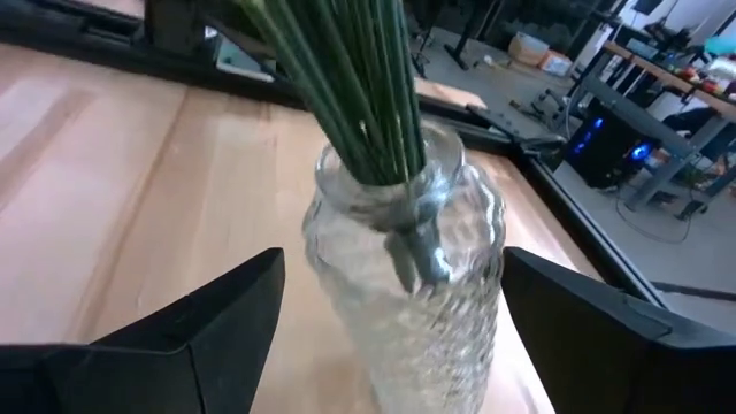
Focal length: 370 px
Q: How far from the camera would you say pixel (214, 246) is? Tell me briefly.
A: I'd say 21 cm.
Q: Looking at this photo, what's the depth of pixel (550, 146)? Tell me briefly.
A: Around 42 cm.
Q: Is pixel (300, 74) more remote from the camera than pixel (560, 112)? (yes/no)
A: No
Q: What is the distance between the camera and pixel (143, 288)? Tell me briefly.
A: The depth is 17 cm.
